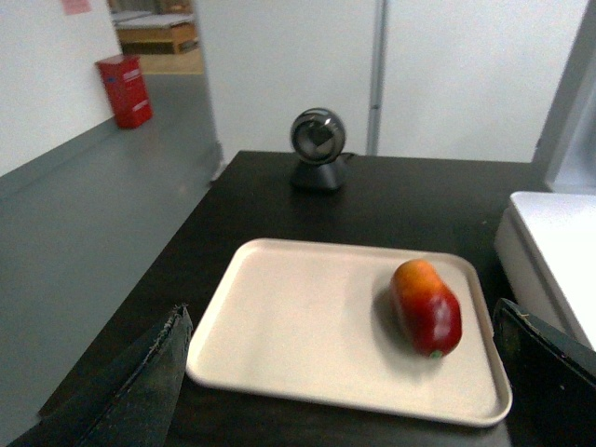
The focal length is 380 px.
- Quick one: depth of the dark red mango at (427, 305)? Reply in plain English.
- Its depth is about 35.3 centimetres.
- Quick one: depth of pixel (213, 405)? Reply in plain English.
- Its depth is about 34.2 centimetres.
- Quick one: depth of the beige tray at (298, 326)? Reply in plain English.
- Its depth is about 41.0 centimetres.
